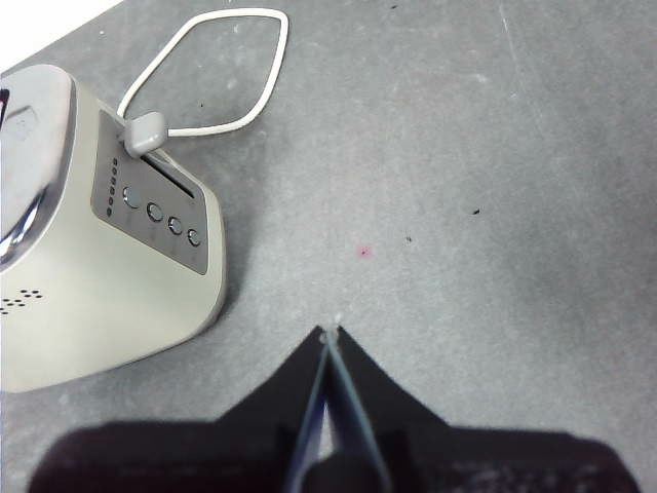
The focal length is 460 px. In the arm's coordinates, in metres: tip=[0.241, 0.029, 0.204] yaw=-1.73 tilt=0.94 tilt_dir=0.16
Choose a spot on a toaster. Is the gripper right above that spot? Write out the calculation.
Toaster: pixel (93, 267)
Going straight down, the gripper lands at: (455, 425)
Error right in the image ≈ -0.173 m
Error up in the image ≈ 0.076 m
Image right, in the arm's axes = (cos(yaw), sin(yaw)) = (cos(-1.73), sin(-1.73)) = (-0.159, -0.987)
Image up, in the arm's axes = (-sin(yaw), cos(yaw)) = (0.987, -0.159)
Move = error right × image right + error up × image up = -0.173 × (-0.159, -0.987) + 0.076 × (0.987, -0.159) = (0.103, 0.159) m
New position = tip + move = (0.241, 0.029) + (0.103, 0.159) = (0.344, 0.188) m
Distance to move = √(0.103² + 0.159²) = 0.189 m
Lined up (within 0.02 m)? 0.189 ≥ 0.02, so no
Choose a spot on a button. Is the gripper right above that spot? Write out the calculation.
Button: pixel (131, 197)
Going straight down, the gripper lands at: (455, 425)
Error right in the image ≈ -0.165 m
Error up in the image ≈ 0.125 m
Image right, in the arm's axes = (cos(yaw), sin(yaw)) = (cos(-1.73), sin(-1.73)) = (-0.159, -0.987)
Image up, in the arm's axes = (-sin(yaw), cos(yaw)) = (0.987, -0.159)
Move = error right × image right + error up × image up = -0.165 × (-0.159, -0.987) + 0.125 × (0.987, -0.159) = (0.150, 0.143) m
New position = tip + move = (0.241, 0.029) + (0.150, 0.143) = (0.391, 0.172) m
Distance to move = √(0.150² + 0.143²) = 0.207 m
Lined up (within 0.02 m)? 0.207 ≥ 0.02, so no
